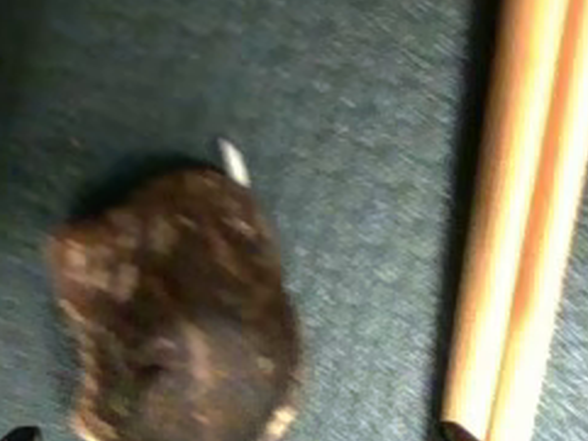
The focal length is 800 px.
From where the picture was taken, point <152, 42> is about ten centimetres away.
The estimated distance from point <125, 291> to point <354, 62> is four centimetres.
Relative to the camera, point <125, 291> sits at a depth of ten centimetres.
